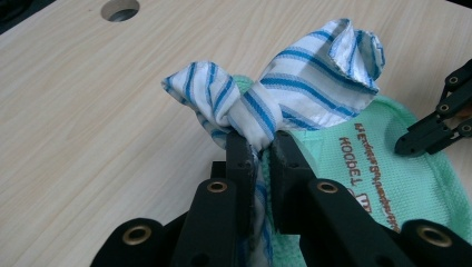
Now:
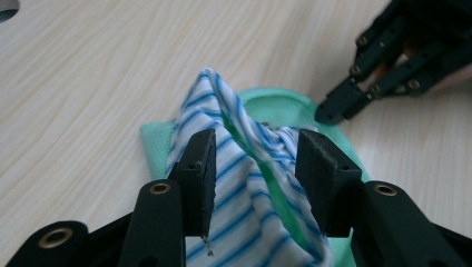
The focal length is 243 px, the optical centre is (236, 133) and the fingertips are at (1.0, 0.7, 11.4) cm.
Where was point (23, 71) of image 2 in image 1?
[144, 60]
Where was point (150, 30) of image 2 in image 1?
[247, 32]
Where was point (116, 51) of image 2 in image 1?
[217, 49]
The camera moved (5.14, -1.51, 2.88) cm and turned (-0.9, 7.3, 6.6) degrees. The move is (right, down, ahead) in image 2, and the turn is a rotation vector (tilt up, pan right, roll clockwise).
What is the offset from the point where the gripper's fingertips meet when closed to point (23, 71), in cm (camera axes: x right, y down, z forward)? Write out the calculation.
Same point in image 1: (144, 60)
Lens distortion: small
Corrected for the turn = (144, 60) rotated by (0.9, -7.3, -6.6) degrees = (97, 65)
Shift in x = 97 - 23 = 74 px
Pixels from centre = 97 - 236 = -139 px
Depth = (focal length × move right - pixels from centre × move ahead) / shift = (243 × 5.14 - (-139) × 2.88) / 74 = (1249.02 - (-400.32)) / 74 = 1649.34 / 74 = 22.3 cm
Right of the camera ≈ -19.7 cm
Down from the camera ≈ -5.8 cm
From the fingertips = (right, down, depth) - fingertips = (-19.7, -5.8, 22.3) - (1.0, 0.7, 11.4) = (-20.7, -6.5, 10.9) cm
Would closing now pinch that exact spot? no
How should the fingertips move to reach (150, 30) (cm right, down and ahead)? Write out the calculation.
Same point in image 1: (247, 32)
Lens distortion: small
Corrected for the turn = (247, 32) rotated by (0.9, -7.3, -6.6) degrees = (204, 28)
Shift in x = 204 - 150 = 54 px
Pixels from centre = 204 - 236 = -32 px
Depth = (focal length × move right - pixels from centre × move ahead) / shift = (243 × 5.14 - (-32) × 2.88) / 54 = (1249.02 - (-92.16)) / 54 = 1341.18 / 54 = 24.8 cm
Right of the camera = (x - centre x) × depth / focal length = (150 - 236) × 24.8 / 243 = -8.8 cm
Down from the camera = (y - centre y) × depth / focal length = (30 - 133) × 24.8 / 243 = -10.5 cm
From the fingertips = (right, down, depth) - fingertips = (-8.8, -10.5, 24.8) - (1.0, 0.7, 11.4) = (-9.8, -11.2, 13.4) cm
Would closing now pinch that exact spot? no
